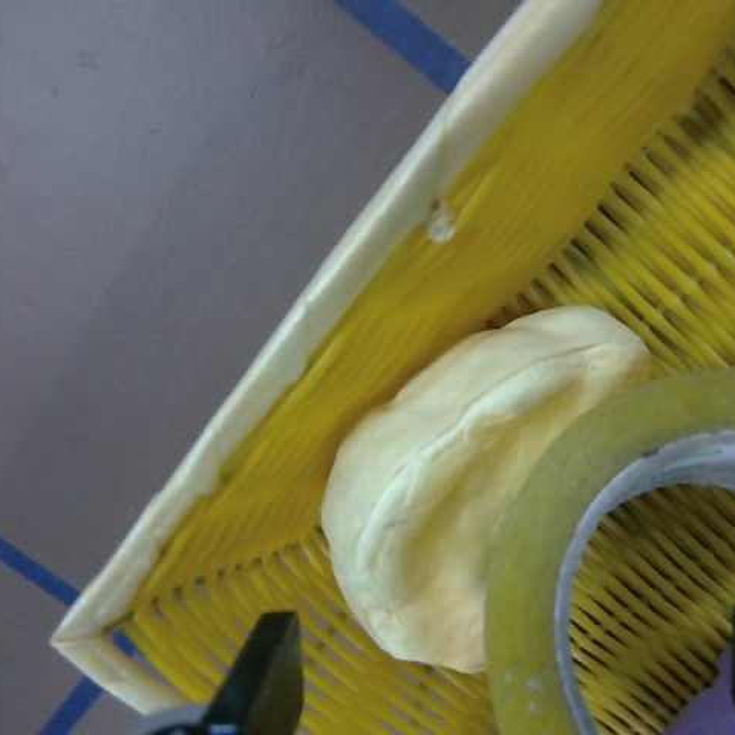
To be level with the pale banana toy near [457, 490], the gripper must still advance nine millimetres.
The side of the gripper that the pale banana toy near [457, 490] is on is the left.
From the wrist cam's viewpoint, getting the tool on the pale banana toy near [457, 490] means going up.
